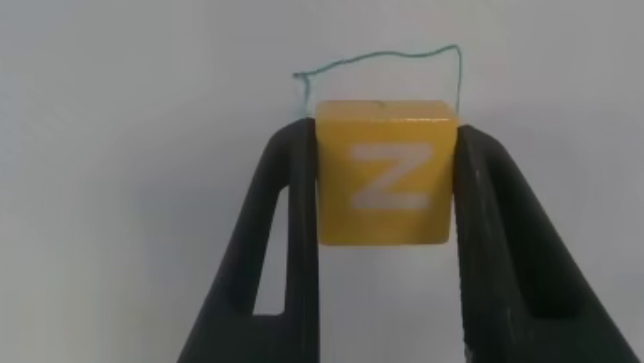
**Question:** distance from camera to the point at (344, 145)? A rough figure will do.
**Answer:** 12 centimeters

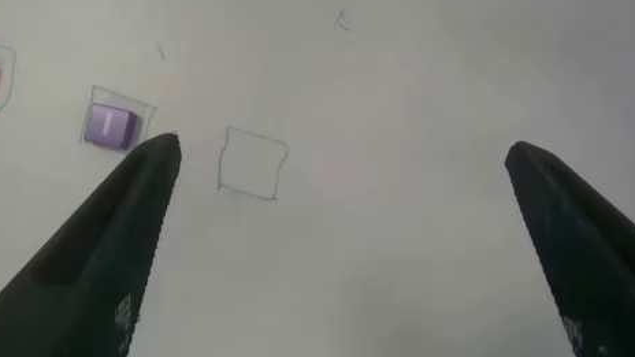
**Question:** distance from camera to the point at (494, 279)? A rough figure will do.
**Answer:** 36 centimeters

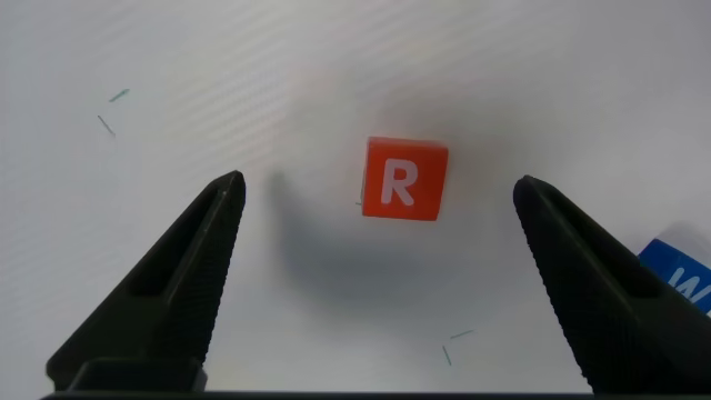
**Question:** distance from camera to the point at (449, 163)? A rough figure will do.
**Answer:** 15 centimeters

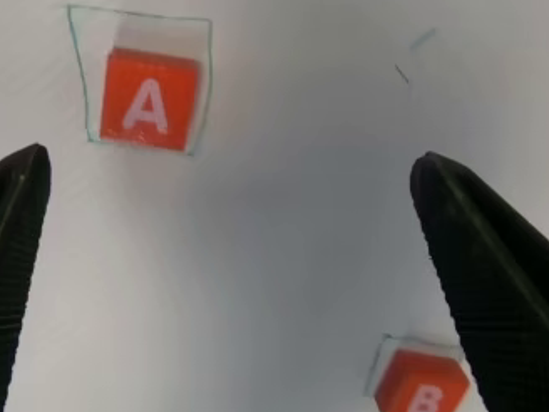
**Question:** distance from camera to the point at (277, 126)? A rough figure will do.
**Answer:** 20 centimeters

